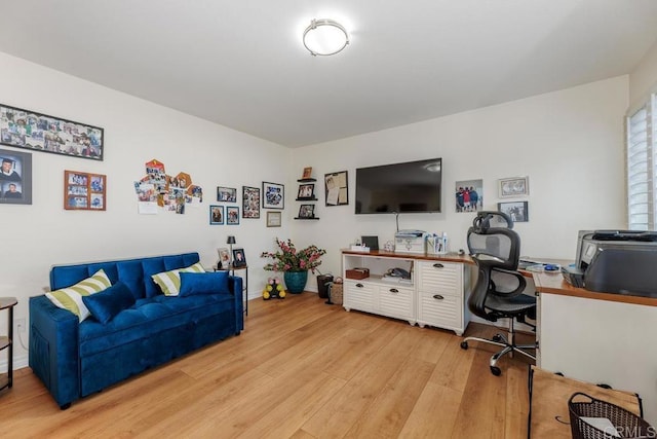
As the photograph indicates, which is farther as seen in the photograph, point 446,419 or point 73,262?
point 73,262

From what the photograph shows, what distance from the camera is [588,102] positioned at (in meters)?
2.61

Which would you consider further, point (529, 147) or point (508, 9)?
point (529, 147)

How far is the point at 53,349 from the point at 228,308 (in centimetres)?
125

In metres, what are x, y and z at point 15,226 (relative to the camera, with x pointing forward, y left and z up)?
(2.19, 2.54, -0.06)

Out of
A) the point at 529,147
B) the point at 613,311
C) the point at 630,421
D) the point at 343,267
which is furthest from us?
the point at 343,267

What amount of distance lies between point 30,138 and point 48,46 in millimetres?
761

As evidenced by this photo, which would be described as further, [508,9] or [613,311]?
[508,9]

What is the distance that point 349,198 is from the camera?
13.8 ft

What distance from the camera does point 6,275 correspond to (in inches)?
84.7

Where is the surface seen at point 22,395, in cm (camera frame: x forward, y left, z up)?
(186, 212, -121)

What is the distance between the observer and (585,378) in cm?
153

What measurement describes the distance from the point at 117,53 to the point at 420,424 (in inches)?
134

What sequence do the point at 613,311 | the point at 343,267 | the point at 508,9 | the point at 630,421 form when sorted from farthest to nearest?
the point at 343,267, the point at 508,9, the point at 613,311, the point at 630,421

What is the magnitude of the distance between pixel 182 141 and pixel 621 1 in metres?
3.97

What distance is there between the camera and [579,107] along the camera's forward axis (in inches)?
104

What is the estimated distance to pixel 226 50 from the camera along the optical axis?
6.93ft

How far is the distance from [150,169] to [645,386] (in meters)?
4.21

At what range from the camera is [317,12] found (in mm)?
1737

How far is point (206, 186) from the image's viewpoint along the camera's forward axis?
3572 mm

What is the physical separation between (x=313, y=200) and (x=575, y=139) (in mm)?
3369

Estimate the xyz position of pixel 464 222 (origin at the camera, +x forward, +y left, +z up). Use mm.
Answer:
(3260, -1645, -37)

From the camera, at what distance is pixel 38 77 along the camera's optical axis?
7.56ft
